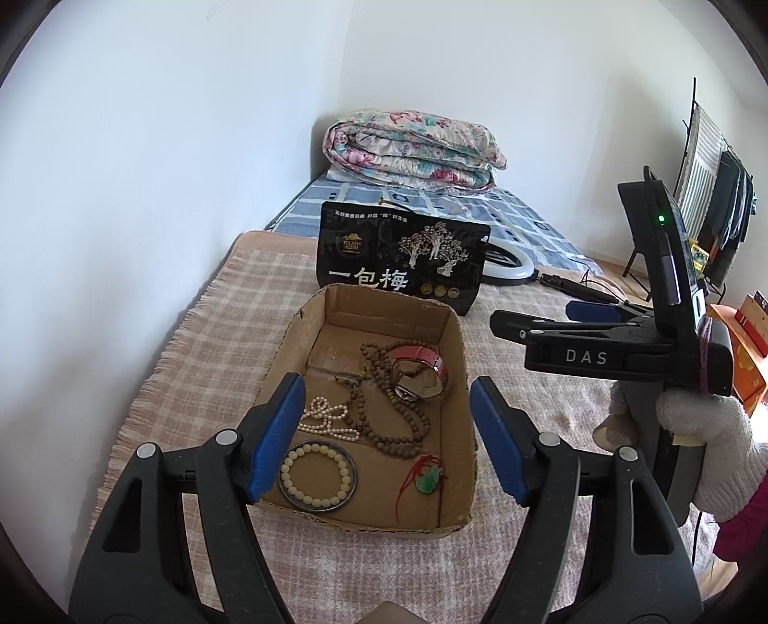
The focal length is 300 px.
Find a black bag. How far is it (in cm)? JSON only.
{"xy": [403, 252], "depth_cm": 40.6}
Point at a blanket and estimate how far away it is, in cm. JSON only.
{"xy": [403, 148], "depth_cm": 104.5}
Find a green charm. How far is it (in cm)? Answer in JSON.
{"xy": [427, 482], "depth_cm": 22.4}
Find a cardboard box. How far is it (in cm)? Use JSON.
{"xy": [342, 317], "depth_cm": 38.0}
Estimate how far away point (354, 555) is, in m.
0.171
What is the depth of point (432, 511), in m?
0.205
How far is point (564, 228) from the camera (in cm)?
170.9
